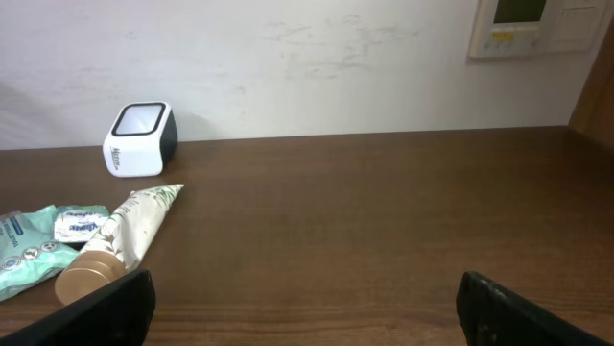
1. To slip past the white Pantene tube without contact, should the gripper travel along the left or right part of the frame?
right
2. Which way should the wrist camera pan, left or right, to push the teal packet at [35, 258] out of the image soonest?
right
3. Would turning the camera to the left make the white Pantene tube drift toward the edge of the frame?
no
